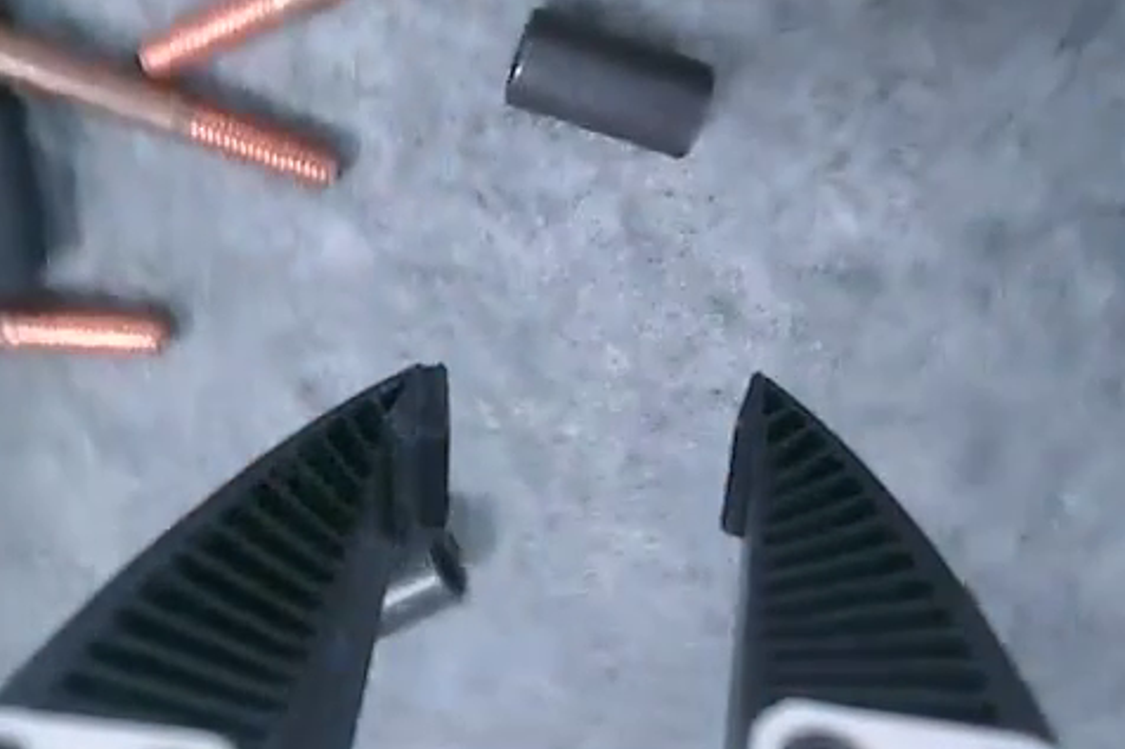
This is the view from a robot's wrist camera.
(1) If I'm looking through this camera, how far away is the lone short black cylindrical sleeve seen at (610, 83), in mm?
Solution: Depth: 182 millimetres.
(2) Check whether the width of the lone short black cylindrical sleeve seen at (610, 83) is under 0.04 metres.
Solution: yes
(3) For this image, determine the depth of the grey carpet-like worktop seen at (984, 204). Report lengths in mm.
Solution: The grey carpet-like worktop seen at (984, 204) sits about 205 millimetres away.
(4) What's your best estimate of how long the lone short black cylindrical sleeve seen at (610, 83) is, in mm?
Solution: It measures roughly 35 millimetres.
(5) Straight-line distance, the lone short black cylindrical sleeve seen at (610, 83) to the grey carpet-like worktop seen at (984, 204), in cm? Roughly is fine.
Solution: My estimate is 8 centimetres.
